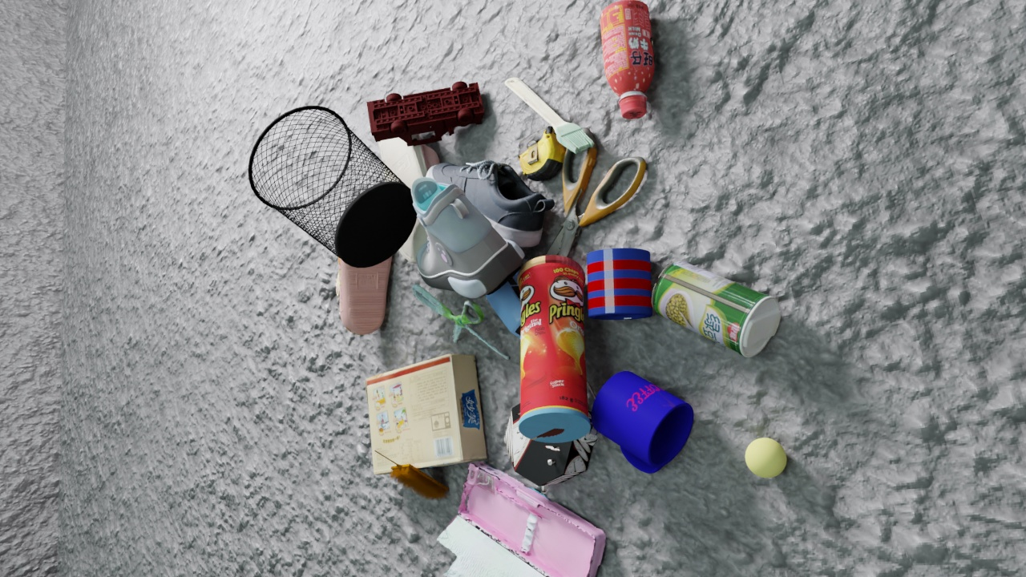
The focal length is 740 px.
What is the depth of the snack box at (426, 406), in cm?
110.7
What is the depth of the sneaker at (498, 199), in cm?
102.9
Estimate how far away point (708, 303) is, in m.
0.755
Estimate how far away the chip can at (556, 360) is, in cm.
88.1
